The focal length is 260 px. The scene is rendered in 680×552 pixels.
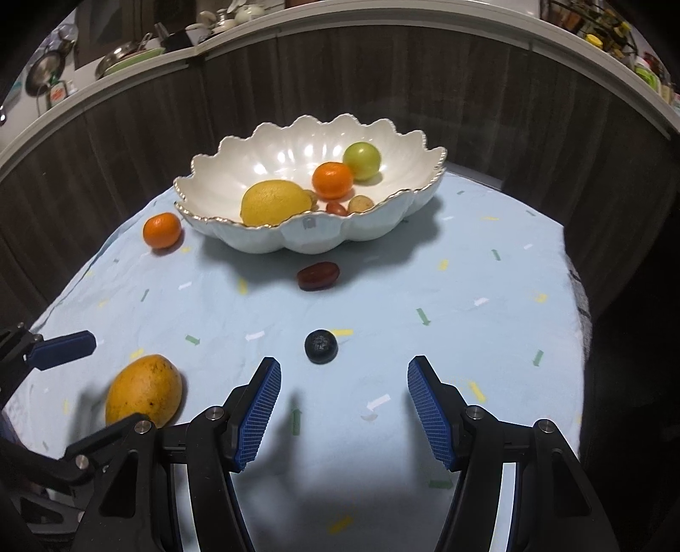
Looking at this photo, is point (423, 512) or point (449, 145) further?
point (449, 145)

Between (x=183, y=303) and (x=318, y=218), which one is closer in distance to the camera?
(x=318, y=218)

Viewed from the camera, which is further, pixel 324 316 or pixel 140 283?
pixel 140 283

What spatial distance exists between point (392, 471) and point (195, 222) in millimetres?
224

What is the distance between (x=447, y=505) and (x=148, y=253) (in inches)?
13.91

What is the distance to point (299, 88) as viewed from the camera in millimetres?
516

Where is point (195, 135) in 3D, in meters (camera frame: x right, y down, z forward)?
(-0.536, -0.571, 0.710)

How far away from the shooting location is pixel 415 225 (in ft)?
0.835

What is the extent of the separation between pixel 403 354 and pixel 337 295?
0.221ft

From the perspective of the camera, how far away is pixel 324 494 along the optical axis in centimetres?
10.8

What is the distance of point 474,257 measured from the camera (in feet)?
0.728

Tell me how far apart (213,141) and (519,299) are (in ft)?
3.497

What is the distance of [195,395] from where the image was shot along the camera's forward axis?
144 millimetres

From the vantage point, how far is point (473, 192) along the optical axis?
0.987 feet

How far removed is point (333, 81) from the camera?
469mm

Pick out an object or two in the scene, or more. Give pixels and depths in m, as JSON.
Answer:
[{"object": "dark red fruit", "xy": [318, 275], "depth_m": 0.197}, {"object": "lemon", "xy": [273, 202], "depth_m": 0.197}, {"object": "scalloped white bowl", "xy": [272, 237], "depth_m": 0.172}, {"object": "tangerine", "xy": [161, 229], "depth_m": 0.220}, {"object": "blueberry", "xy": [321, 346], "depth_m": 0.160}]

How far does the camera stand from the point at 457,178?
0.331 m

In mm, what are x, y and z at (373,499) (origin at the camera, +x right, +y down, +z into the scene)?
(15, 108, 105)
